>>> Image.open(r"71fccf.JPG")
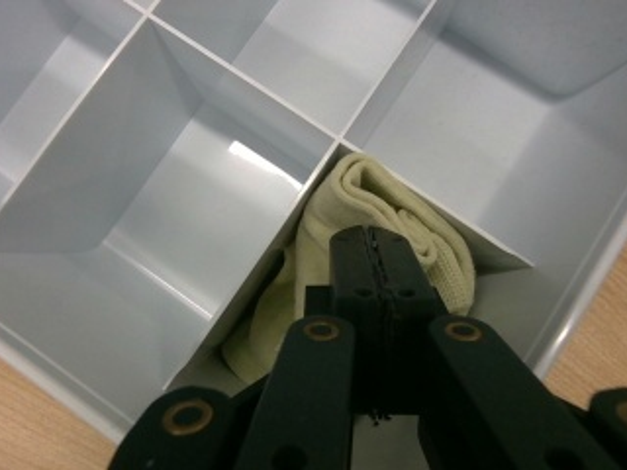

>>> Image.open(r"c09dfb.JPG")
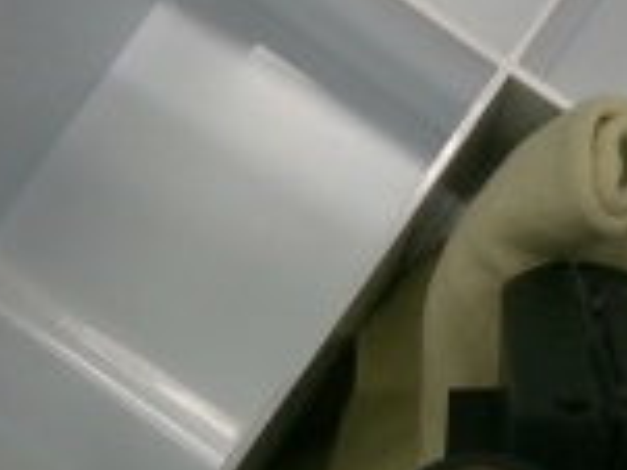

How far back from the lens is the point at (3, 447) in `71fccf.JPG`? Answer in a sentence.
The range from the camera to the point at (3, 447) in `71fccf.JPG` is 6.3 in.

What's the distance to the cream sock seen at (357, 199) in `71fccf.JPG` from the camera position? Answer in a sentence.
From where the picture was taken, the cream sock seen at (357, 199) in `71fccf.JPG` is about 3.5 in away.

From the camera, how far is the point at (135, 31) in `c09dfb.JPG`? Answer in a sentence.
The estimated depth of the point at (135, 31) in `c09dfb.JPG` from the camera is 6.4 in.

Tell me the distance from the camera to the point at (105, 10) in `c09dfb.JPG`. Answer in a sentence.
The camera sees the point at (105, 10) in `c09dfb.JPG` at a depth of 5.9 in.

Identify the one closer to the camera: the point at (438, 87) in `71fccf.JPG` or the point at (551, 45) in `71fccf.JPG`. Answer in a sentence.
For the point at (438, 87) in `71fccf.JPG` versus the point at (551, 45) in `71fccf.JPG`, closer to the camera is the point at (551, 45) in `71fccf.JPG`.

